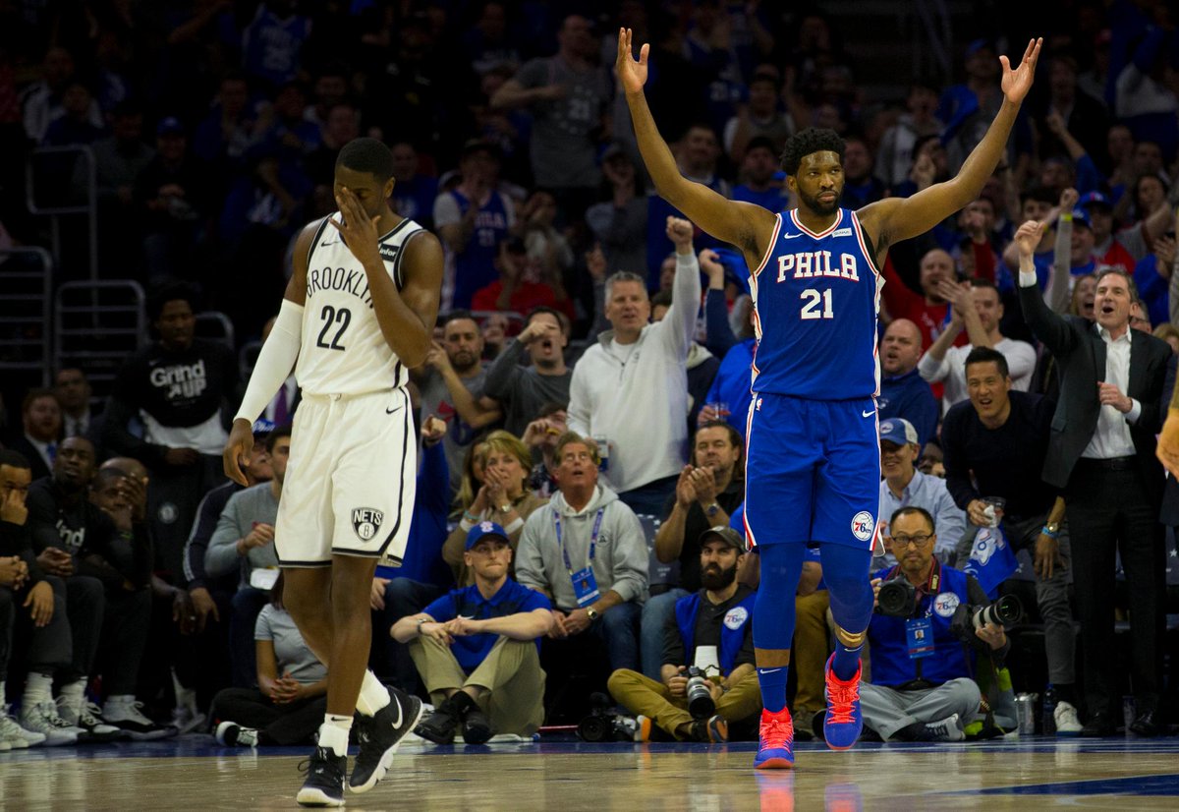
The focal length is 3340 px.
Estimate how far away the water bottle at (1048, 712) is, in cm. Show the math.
Endpoints: (1049, 685), (1049, 734)
Actual size: about 27.9 cm
Size in the image = 734 - 685 = 49 px
Depth = focal length * actual size / size in the image = 3340 * 27.9 / 49 = 1901.8 cm
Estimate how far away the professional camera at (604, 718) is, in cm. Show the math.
Endpoints: (577, 724), (639, 724)
Actual size: about 35.2 cm
Size in the image = 639 - 577 = 62 px
Depth = focal length * actual size / size in the image = 3340 * 35.2 / 62 = 1896.3 cm
